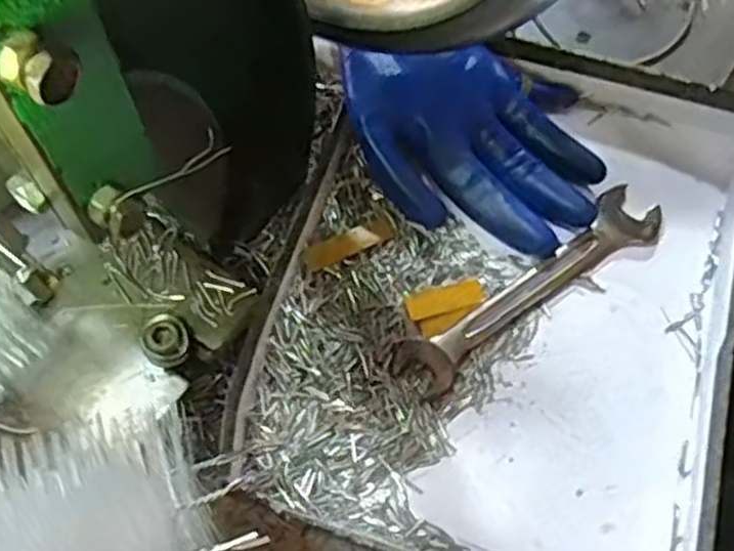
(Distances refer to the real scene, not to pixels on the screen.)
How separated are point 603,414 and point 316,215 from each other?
7.39 inches

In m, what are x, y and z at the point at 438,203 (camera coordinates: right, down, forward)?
(0.040, -0.040, 0.457)

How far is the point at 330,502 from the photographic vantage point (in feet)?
1.323

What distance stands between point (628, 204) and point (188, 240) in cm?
25.2

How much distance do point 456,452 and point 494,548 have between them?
1.94 inches

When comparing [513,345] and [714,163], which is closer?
[513,345]

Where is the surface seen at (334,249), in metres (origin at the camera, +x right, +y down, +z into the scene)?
(-0.018, -0.014, 0.451)

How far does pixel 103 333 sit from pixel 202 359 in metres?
0.047

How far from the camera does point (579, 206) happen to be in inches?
17.91

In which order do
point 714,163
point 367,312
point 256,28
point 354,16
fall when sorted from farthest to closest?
1. point 714,163
2. point 367,312
3. point 354,16
4. point 256,28

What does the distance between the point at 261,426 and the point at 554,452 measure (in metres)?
0.150

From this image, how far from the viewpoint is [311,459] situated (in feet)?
1.344

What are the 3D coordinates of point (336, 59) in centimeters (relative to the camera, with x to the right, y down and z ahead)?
(-1.7, -12.2, 46.1)

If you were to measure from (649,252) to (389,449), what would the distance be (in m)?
0.189

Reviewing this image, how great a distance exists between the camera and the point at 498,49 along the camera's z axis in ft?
1.615

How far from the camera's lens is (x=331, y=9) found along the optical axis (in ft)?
1.307

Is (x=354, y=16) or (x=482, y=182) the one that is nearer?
(x=354, y=16)

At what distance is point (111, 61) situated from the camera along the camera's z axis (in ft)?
0.750

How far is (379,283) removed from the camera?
17.59 inches

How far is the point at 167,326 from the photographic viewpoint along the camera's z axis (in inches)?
14.34

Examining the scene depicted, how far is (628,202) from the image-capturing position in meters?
0.477

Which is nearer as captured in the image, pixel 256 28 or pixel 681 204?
pixel 256 28

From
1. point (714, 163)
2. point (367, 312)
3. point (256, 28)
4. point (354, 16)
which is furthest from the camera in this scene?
point (714, 163)
